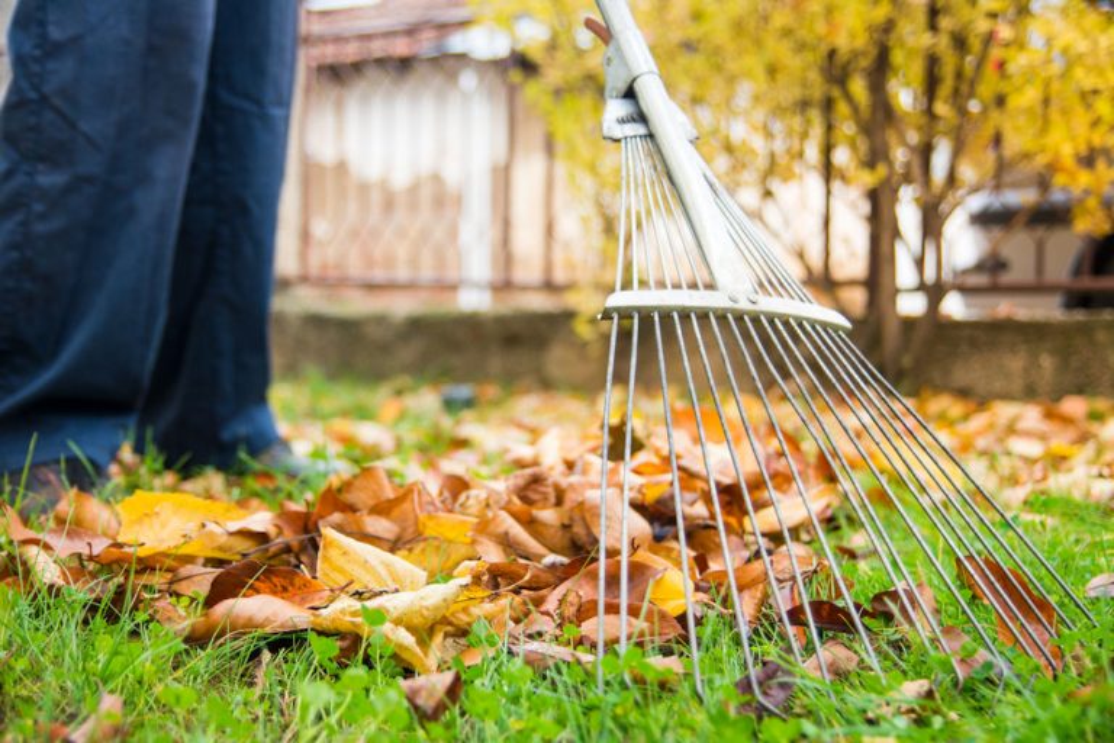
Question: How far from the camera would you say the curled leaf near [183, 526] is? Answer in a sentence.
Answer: Along the camera's viewing axis, the curled leaf near [183, 526] is 3.8 feet out.

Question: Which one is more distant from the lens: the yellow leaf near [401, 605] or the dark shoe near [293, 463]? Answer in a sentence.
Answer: For the yellow leaf near [401, 605] versus the dark shoe near [293, 463], the deeper object is the dark shoe.

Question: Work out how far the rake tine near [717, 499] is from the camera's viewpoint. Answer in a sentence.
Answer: The depth at the rake tine near [717, 499] is 3.3 feet.

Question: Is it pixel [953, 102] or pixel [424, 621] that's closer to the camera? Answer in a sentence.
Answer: Out of pixel [953, 102] and pixel [424, 621], closest to the camera is pixel [424, 621].

